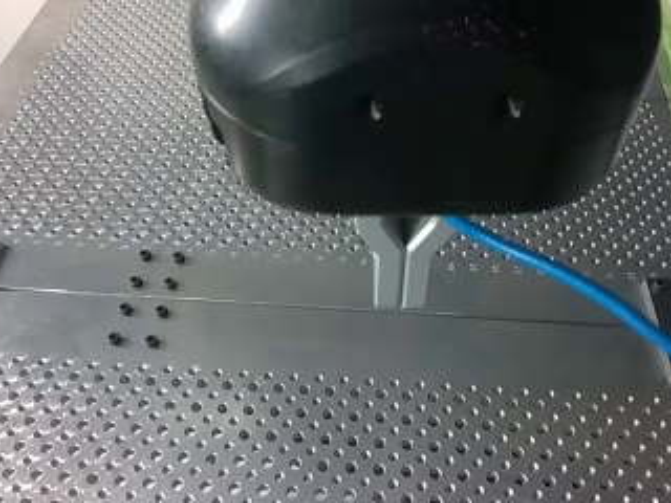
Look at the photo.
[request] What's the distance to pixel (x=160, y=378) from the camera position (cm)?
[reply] I'd estimate 50 cm.
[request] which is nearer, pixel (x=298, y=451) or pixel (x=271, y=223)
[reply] Pixel (x=298, y=451) is closest.
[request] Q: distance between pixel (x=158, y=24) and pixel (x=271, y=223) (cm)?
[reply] About 40 cm.
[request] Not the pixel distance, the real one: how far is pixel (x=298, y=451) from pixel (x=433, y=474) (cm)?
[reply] I'd say 10 cm.
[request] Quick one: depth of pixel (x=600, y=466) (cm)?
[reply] Roughly 45 cm.
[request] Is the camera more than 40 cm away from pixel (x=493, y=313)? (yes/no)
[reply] yes
